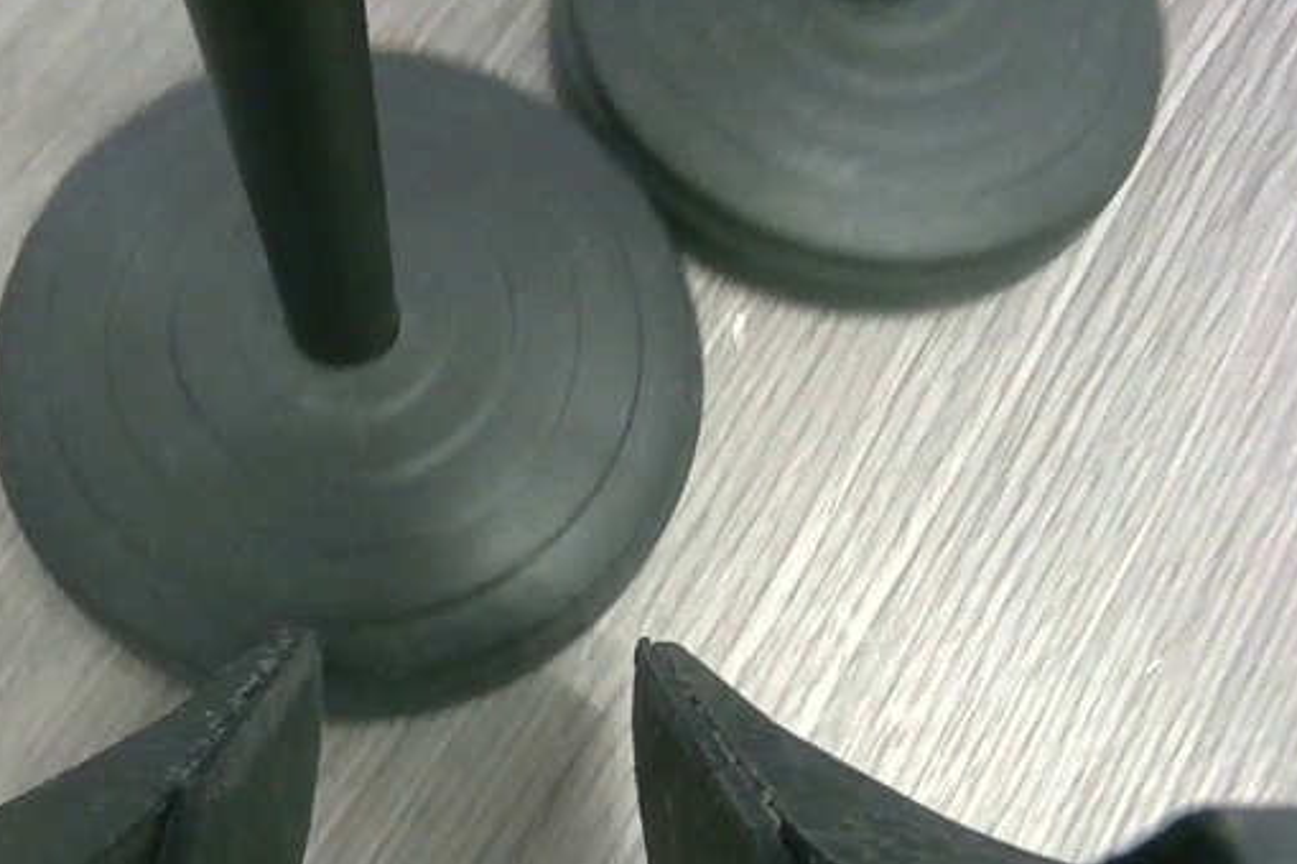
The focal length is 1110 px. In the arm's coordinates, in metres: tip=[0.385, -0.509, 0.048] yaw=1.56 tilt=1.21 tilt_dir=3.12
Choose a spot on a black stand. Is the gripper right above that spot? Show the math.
Black stand: pixel (345, 352)
Going straight down, the gripper lands at: (471, 674)
Error right in the picture ≈ -0.018 m
Error up in the picture ≈ 0.042 m
Picture right, in the arm's axes = (cos(yaw), sin(yaw)) = (cos(1.56), sin(1.56)) = (0.011, 1.000)
Picture up, in the arm's axes = (-sin(yaw), cos(yaw)) = (-1.000, 0.011)
Move = error right × picture right + error up × picture up = -0.018 × (0.011, 1.000) + 0.042 × (-1.000, 0.011) = (-0.042, -0.018) m
New position = tip + move = (0.385, -0.509) + (-0.042, -0.018) = (0.343, -0.527) m
Distance to move = √((-0.042)² + (-0.018)²) = 0.046 m
Lined up (within 0.02 m)? 0.046 ≥ 0.02, so no
